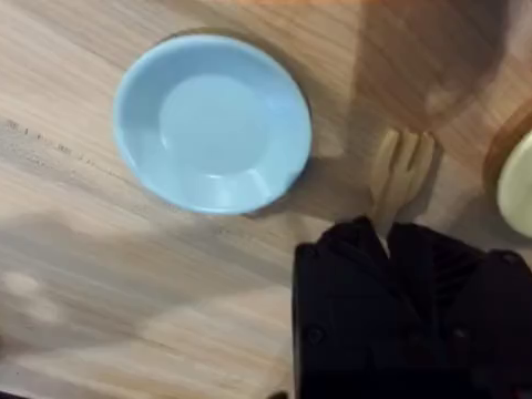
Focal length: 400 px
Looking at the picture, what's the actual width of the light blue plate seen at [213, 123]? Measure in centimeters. 7.8 centimeters
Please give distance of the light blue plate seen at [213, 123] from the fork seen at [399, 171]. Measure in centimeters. 8.7 centimeters
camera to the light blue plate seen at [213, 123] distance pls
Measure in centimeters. 16.9 centimeters
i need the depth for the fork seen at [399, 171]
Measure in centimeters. 18.7 centimeters
